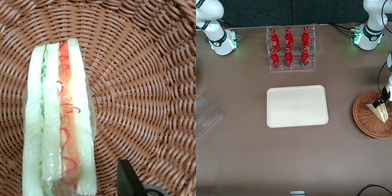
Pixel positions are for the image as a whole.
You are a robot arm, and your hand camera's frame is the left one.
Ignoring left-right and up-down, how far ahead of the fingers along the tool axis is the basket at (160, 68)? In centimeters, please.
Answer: 9.3cm.
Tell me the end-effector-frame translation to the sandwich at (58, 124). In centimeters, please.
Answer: Right by 0.3cm, up by 3.3cm and back by 0.8cm.
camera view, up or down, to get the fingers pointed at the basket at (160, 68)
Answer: Up.
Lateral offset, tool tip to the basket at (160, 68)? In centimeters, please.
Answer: Right by 11.3cm.
